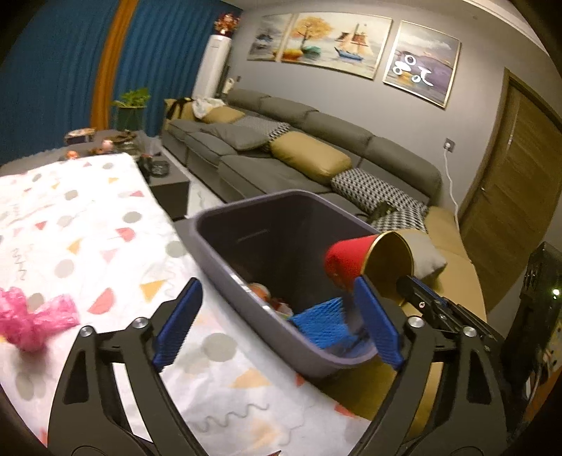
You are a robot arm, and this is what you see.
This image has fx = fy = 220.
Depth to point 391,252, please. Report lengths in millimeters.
179
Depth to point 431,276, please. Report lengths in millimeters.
380
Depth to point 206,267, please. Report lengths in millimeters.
213
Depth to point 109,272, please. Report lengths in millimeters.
179
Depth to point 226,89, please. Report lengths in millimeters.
2661
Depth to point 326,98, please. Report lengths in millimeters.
1830
